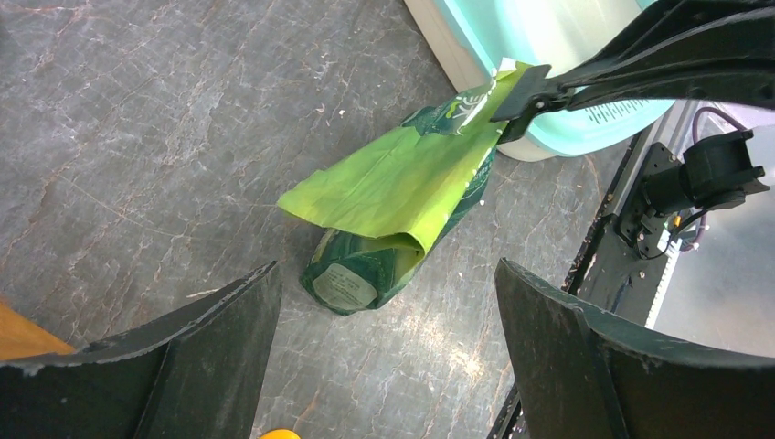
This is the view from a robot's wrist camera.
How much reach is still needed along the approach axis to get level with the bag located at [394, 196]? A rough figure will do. About 0.09 m.
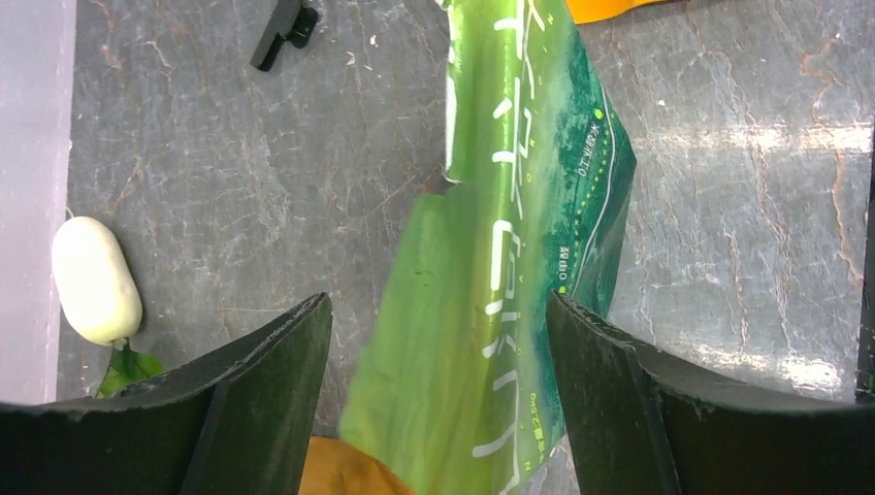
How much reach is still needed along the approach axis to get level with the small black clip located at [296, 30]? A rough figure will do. About 0.31 m.
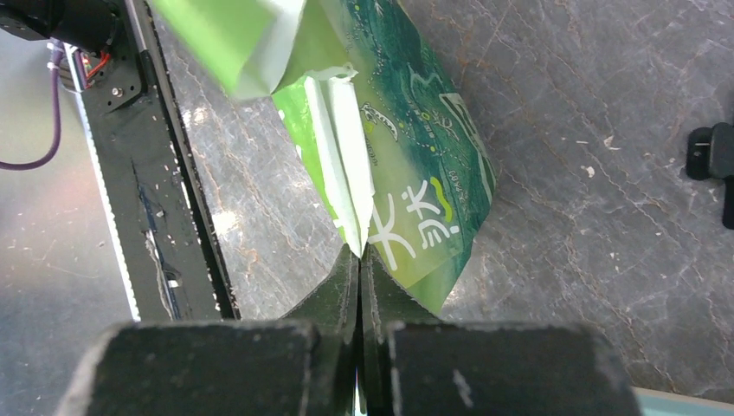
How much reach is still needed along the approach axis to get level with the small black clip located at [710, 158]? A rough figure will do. About 0.10 m.
